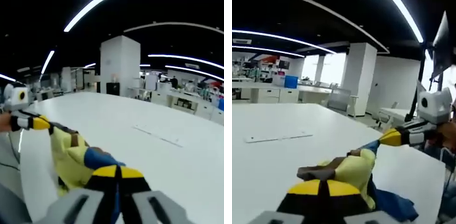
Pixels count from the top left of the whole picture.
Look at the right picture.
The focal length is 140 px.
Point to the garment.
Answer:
(359, 172)

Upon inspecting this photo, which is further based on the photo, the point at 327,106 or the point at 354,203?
the point at 327,106

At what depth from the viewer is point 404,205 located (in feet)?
0.806

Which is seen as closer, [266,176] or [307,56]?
[266,176]

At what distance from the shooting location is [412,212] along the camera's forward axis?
0.219m

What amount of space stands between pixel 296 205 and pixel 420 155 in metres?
0.734

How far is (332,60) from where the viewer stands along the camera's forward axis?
239.60 inches

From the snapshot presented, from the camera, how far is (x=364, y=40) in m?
4.515

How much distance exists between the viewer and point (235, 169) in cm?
24.0

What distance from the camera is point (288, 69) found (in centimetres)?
528.0

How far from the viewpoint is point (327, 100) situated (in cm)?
313.5

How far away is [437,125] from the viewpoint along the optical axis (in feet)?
0.816

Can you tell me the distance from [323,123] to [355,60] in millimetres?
4384

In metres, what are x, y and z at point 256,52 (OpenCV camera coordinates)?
(-4.096, -3.050, 5.199)

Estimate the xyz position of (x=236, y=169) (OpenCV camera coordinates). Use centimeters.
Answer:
(-26.7, 14.4, 24.2)

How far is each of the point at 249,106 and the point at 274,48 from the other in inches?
250.80

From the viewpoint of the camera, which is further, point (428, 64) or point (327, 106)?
point (428, 64)

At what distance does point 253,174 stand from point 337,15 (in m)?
3.617
